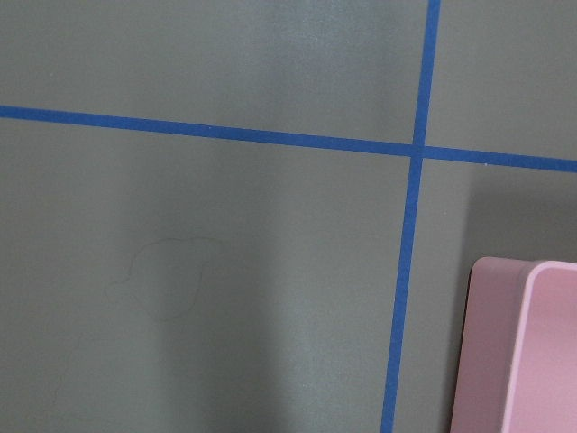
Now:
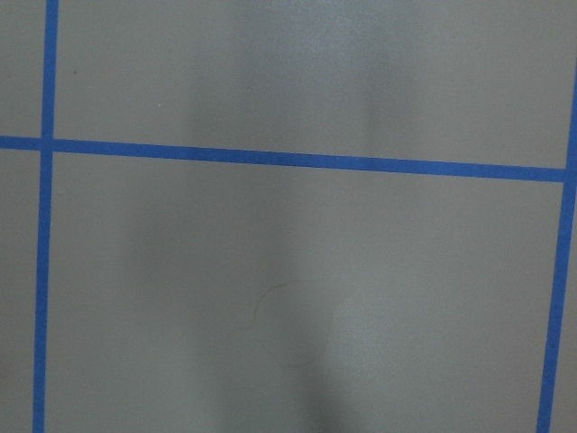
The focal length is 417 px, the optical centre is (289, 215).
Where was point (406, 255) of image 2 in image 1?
[269, 218]
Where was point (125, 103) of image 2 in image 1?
[21, 71]
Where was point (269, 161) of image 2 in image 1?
[148, 128]
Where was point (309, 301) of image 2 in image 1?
[181, 259]
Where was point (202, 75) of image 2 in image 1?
[91, 48]
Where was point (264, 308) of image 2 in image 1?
[140, 263]
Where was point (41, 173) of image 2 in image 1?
out of view
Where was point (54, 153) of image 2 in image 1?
out of view
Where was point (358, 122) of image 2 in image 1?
[229, 96]
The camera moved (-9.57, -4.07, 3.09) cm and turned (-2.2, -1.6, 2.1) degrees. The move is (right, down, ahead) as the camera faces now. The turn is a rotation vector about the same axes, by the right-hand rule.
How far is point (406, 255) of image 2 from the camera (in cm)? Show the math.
Match in image 1: (269, 218)
Lens distortion: small
With the camera's turn undone = (269, 218) rotated by (2.2, 1.6, -2.1) degrees = (280, 203)
Parallax in x = 280 - 406 = -126 px
Pixels from centre = 280 - 289 = -9 px
Depth = (focal length × move right - pixels from centre × move ahead) / parallax = (417 × (-9.57) - (-9) × 3.09) / (-126) = (-3990.69 - (-27.81)) / (-126) = -3962.88 / (-126) = 31.5 cm
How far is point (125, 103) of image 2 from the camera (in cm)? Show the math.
Match in image 1: (21, 71)
Lens distortion: small
With the camera's turn undone = (21, 71) rotated by (2.2, 1.6, -2.1) degrees = (28, 65)
Parallax in x = 28 - 125 = -97 px
Pixels from centre = 28 - 289 = -261 px
Depth = (focal length × move right - pixels from centre × move ahead) / parallax = (417 × (-9.57) - (-261) × 3.09) / (-97) = (-3990.69 - (-806.49)) / (-97) = -3184.2 / (-97) = 32.8 cm
